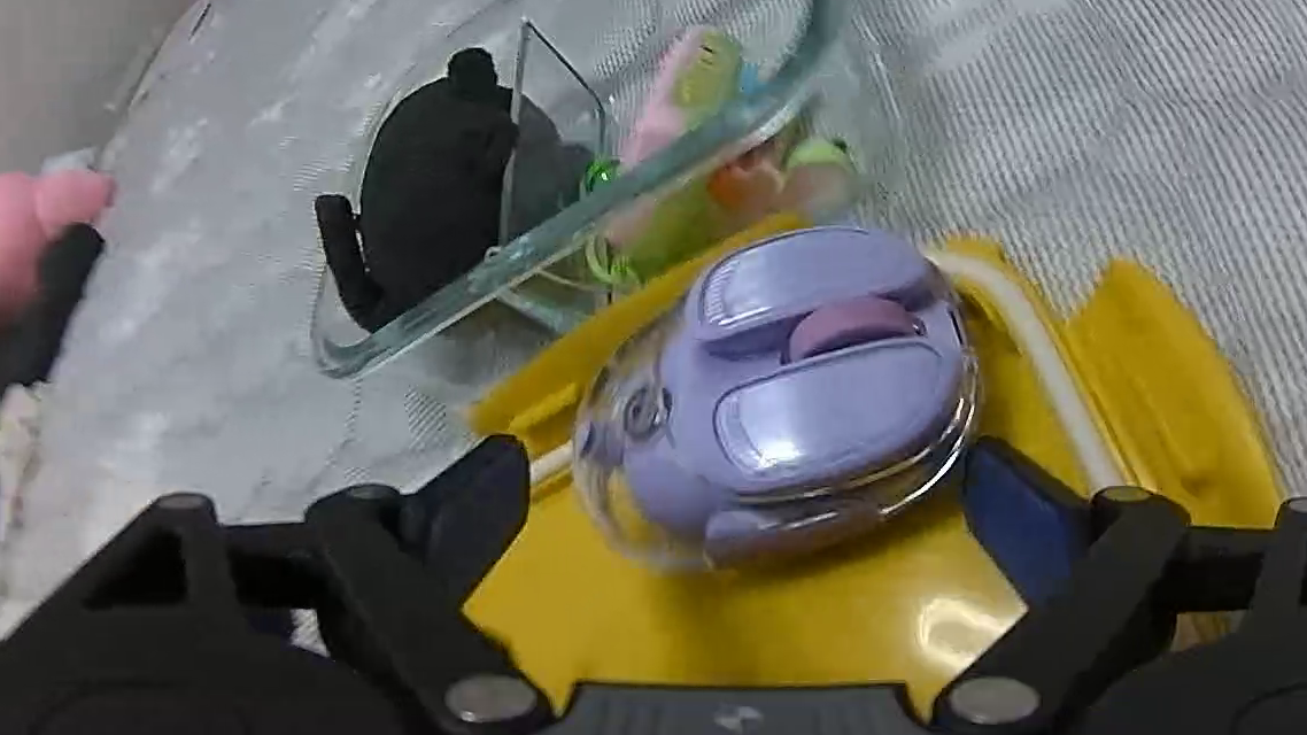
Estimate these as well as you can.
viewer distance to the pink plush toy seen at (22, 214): 872 mm
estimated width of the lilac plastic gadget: 59 mm
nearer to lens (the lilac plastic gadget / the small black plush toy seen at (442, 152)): The lilac plastic gadget
